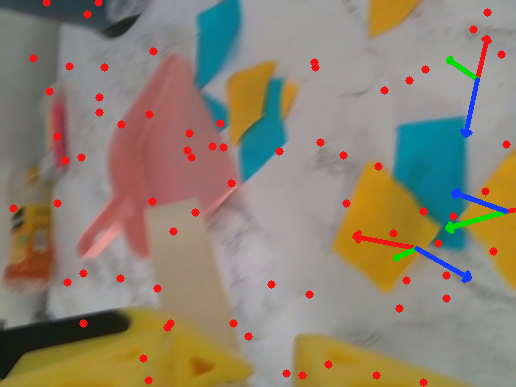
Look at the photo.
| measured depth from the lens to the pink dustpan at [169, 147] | 389 mm |
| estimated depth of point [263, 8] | 296 mm |
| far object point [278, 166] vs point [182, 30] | point [182, 30] |
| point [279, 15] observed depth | 284 mm |
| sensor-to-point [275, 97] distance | 286 mm |
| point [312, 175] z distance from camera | 263 mm |
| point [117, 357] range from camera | 76 mm |
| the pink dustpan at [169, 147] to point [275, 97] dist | 138 mm |
